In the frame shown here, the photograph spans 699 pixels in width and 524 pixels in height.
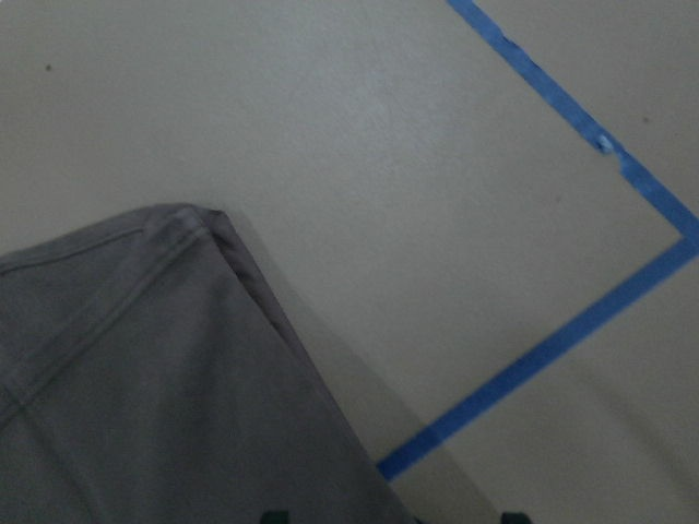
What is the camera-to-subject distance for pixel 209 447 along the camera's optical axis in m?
0.248

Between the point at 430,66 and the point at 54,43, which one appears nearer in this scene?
the point at 430,66

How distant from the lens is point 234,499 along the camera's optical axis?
24.1cm

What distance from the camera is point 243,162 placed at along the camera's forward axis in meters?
0.283

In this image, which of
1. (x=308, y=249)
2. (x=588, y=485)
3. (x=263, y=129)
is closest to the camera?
(x=588, y=485)

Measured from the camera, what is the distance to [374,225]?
0.849ft

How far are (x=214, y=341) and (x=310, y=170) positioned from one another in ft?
0.337

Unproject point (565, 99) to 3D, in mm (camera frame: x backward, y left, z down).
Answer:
(-251, -106, -80)

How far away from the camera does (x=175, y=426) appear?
0.835 ft

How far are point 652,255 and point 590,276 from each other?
0.028m

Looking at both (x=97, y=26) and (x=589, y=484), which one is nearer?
(x=589, y=484)

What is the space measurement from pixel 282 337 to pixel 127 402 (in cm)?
9.2

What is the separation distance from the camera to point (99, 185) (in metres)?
0.300

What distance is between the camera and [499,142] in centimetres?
25.4

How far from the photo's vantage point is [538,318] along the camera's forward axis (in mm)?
232

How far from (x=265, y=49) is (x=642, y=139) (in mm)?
207

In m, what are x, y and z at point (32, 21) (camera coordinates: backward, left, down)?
(-0.341, 0.216, -0.162)

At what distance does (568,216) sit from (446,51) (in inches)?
4.32

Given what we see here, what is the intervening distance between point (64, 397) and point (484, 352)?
22.3 centimetres

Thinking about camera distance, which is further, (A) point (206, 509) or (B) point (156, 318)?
(B) point (156, 318)

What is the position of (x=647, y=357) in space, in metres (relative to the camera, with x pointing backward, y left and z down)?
(-0.219, -0.128, 0.042)

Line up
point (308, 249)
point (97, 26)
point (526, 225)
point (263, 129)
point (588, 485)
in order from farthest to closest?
point (97, 26) → point (263, 129) → point (308, 249) → point (526, 225) → point (588, 485)

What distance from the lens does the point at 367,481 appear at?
217mm
